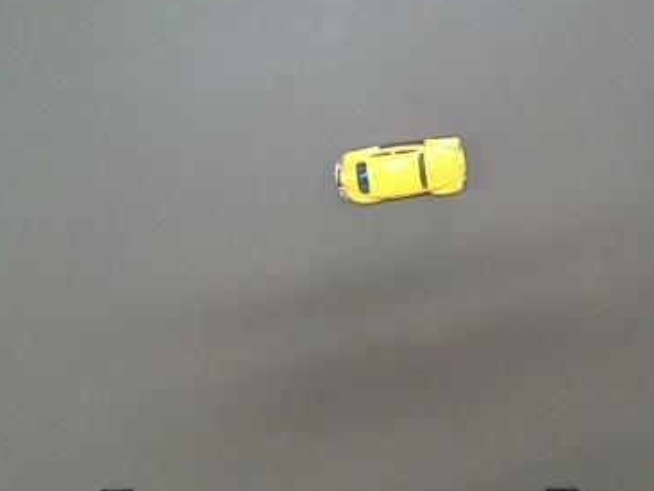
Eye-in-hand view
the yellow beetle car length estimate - 0.111 m.
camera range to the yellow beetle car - 0.568 m.
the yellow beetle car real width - 0.045 m.
